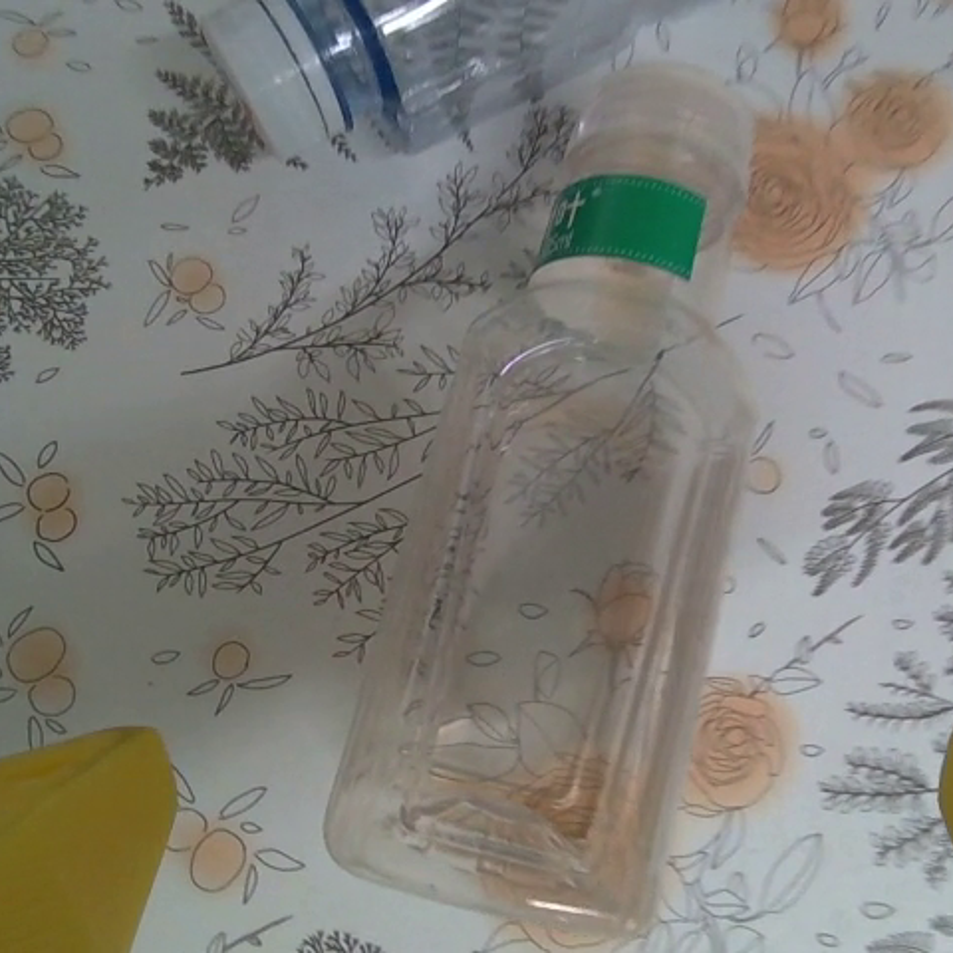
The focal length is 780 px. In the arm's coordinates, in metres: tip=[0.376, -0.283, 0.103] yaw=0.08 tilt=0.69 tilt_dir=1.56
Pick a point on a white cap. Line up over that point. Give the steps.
White cap: at (263, 48)
Going straight down, the gripper lands at: (526, 717)
Error right in the picture: about -0.054 m
Error up in the picture: about 0.136 m
Picture right, in the arm's axes = (cos(yaw), sin(yaw)) = (cos(0.08), sin(0.08)) = (0.997, 0.080)
Picture up, in the arm's axes = (-sin(yaw), cos(yaw)) = (-0.080, 0.997)
Move = error right * picture right + error up * picture up = -0.054 * (0.997, 0.080) + 0.136 * (-0.080, 0.997) = (-0.065, 0.131) m
Goal = tip + move = (0.376, -0.283) + (-0.065, 0.131) = (0.311, -0.152) m
Length of the move = sqrt((-0.065)^2 + 0.131^2) = 0.146 m
Lined up already (within 0.02 m)? 0.146 >= 0.02, so no
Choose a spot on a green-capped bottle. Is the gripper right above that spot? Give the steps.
Green-capped bottle: at (509, 785)
Going straight down, the gripper lands at: (526, 717)
Error right in the picture: about -0.003 m
Error up in the picture: about -0.015 m
Picture right, in the arm's axes = (cos(yaw), sin(yaw)) = (cos(0.08), sin(0.08)) = (0.997, 0.080)
Picture up, in the arm's axes = (-sin(yaw), cos(yaw)) = (-0.080, 0.997)
Move = error right * picture right + error up * picture up = -0.003 * (0.997, 0.080) + (-0.015) * (-0.080, 0.997) = (-0.002, -0.015) m
Goal = tip + move = (0.376, -0.283) + (-0.002, -0.015) = (0.374, -0.298) m
Length of the move = sqrt((-0.002)^2 + (-0.015)^2) = 0.015 m
Lined up (within 0.02 m)? 0.015 < 0.02, so yes
